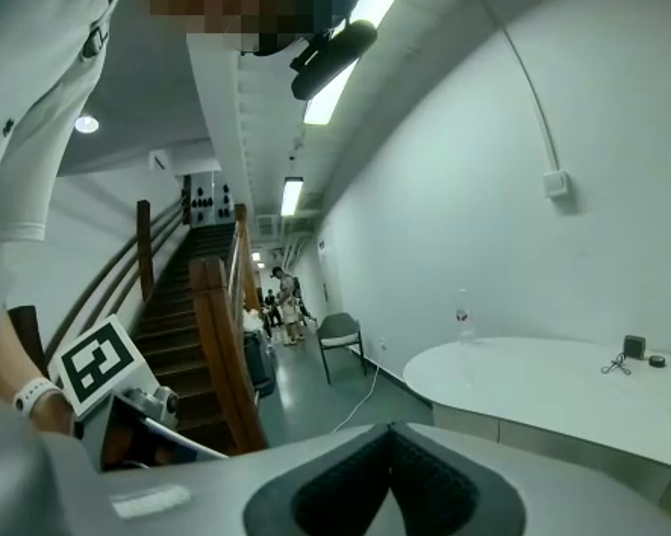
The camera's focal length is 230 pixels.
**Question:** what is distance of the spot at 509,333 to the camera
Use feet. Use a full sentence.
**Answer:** The camera is separated from the spot at 509,333 by 2.6 feet.

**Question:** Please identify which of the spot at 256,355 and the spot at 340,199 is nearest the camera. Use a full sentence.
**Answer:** Depth-wise, of the spot at 256,355 and the spot at 340,199, the nearer is the spot at 256,355.

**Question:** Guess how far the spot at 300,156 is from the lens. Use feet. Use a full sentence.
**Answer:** The distance between the lens and the spot at 300,156 is 8.7 feet.

